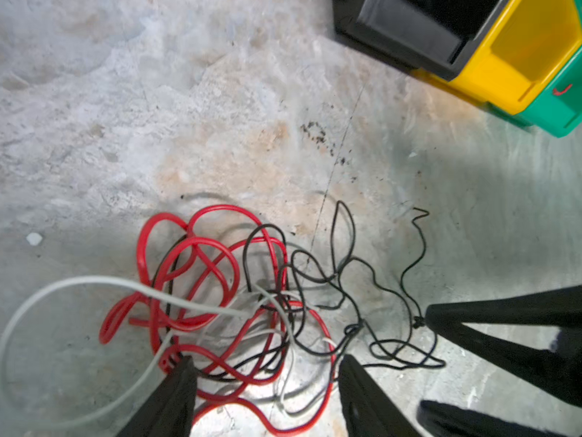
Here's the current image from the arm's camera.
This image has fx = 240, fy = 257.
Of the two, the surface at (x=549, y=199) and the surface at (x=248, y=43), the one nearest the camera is the surface at (x=248, y=43).
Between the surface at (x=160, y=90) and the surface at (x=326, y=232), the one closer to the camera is the surface at (x=160, y=90).
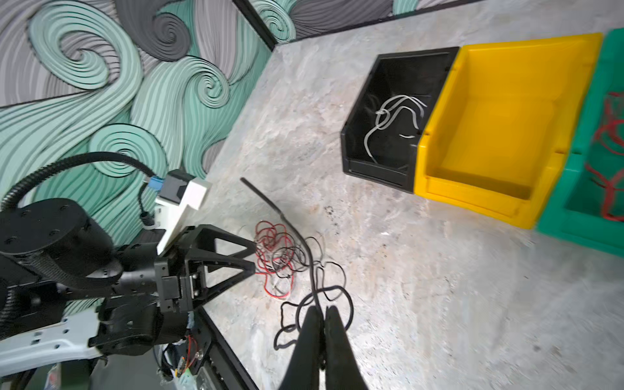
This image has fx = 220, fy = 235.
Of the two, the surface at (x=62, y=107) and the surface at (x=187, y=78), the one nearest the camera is the surface at (x=62, y=107).
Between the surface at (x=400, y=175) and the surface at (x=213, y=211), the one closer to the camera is the surface at (x=400, y=175).
